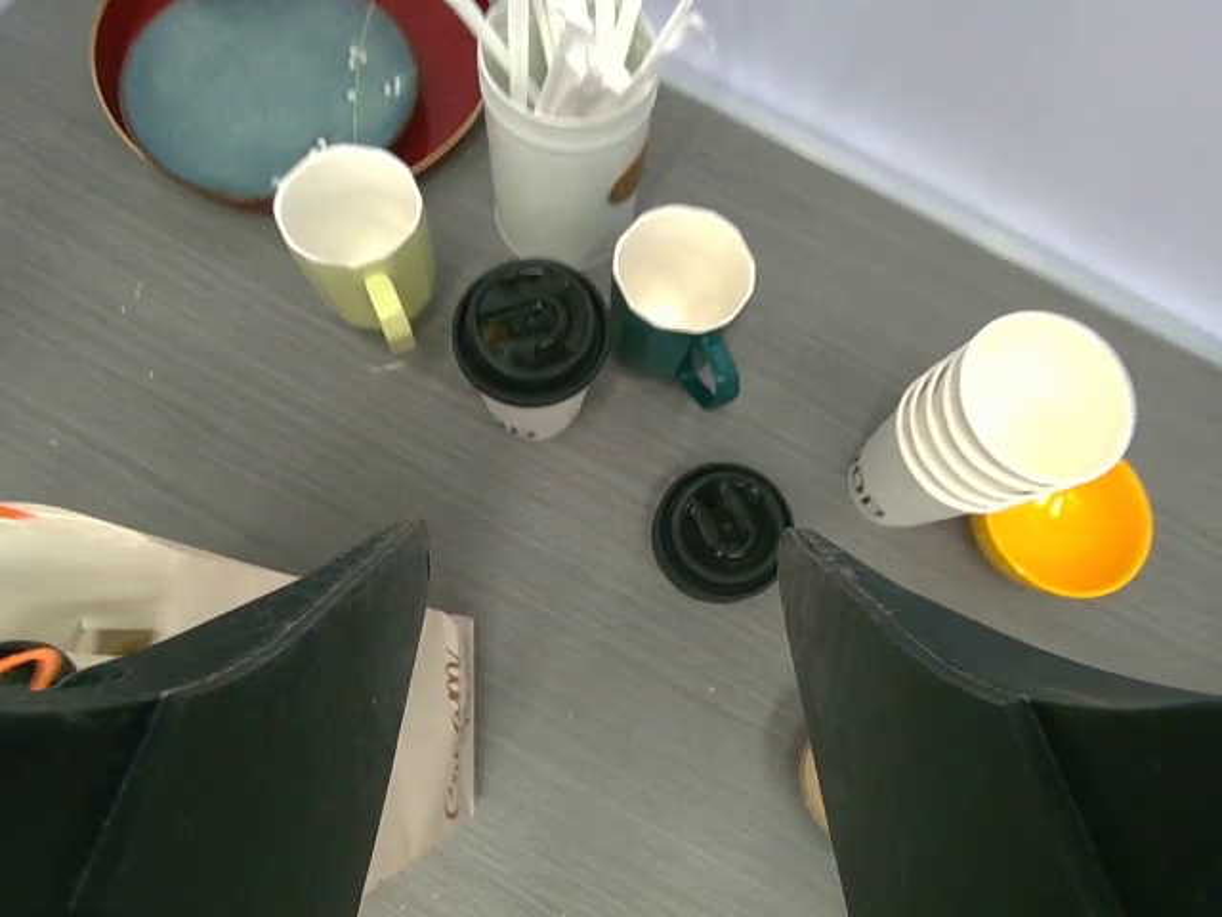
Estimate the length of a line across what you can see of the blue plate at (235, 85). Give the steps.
Physical span ≈ 20.8 cm
Edges: (121, 100), (415, 100)
Span in pixels = 415 - 121 = 294 px
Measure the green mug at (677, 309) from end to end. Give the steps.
Physical span ≈ 10.8 cm
Edges: (668, 377), (693, 207)
Span in pixels = sqrt((693 - 668)^2 + (377 - 207)^2) = 172 px
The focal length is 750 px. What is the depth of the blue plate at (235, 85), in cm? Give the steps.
Depth = focal length * physical span / span in pixels = 750 * 20.8 / 294 = 53.1 cm
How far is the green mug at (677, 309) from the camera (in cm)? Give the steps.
Depth = focal length * physical span / span in pixels = 750 * 10.8 / 172 = 47.1 cm
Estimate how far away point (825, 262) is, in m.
0.580
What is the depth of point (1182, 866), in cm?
4.9
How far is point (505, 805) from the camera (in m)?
0.450
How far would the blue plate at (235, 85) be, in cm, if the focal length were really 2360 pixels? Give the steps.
Depth = focal length * physical span / span in pixels = 2360 * 20.8 / 294 = 167.0 cm
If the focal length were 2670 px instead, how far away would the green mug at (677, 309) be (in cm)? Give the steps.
Depth = focal length * physical span / span in pixels = 2670 * 10.8 / 172 = 167.7 cm
